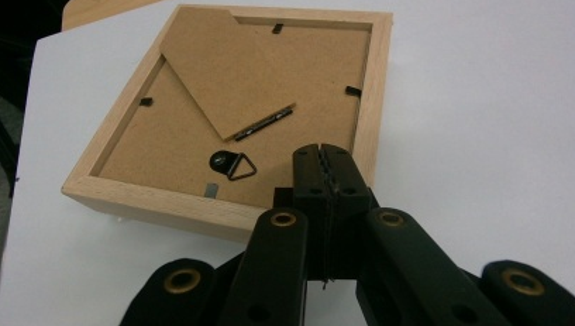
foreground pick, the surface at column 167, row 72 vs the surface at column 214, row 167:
the surface at column 214, row 167
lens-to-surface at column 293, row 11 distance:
6.2 inches
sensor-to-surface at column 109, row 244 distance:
5.6 inches
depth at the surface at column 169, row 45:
6.1 inches
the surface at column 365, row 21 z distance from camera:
5.8 inches
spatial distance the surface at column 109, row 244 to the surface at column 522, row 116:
8.1 inches
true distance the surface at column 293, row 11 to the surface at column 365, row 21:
1.5 inches
